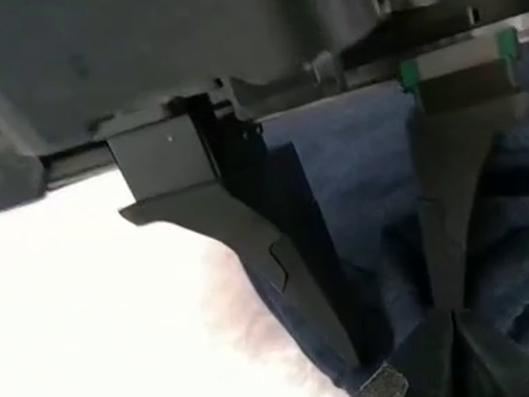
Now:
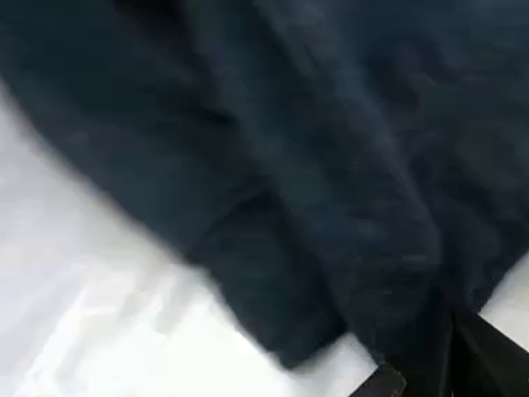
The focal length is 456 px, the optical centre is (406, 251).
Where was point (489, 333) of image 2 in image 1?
on the gripper
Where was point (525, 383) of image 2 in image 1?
on the gripper
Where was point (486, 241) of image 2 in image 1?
out of view
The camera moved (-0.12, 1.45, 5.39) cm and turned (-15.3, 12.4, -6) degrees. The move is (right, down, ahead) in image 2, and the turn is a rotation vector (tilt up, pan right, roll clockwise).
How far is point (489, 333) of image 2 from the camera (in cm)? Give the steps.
Match in image 1: it moves with the camera, so can't triangulate
Estimated depth ≈ 8.9 cm
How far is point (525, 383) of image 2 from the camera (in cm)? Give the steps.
Match in image 1: it moves with the camera, so can't triangulate
Estimated depth ≈ 6.8 cm
